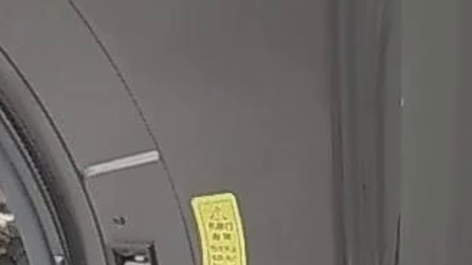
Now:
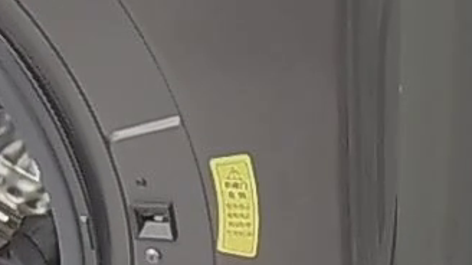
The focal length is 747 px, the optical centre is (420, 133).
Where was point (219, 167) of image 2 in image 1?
[202, 207]
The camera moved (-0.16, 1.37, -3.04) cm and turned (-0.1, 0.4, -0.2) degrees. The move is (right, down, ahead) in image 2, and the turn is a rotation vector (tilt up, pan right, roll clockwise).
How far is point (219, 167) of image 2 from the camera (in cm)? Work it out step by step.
In image 1: (202, 207)
Lens distortion: too large to triangulate
Estimated depth ≈ 33.7 cm
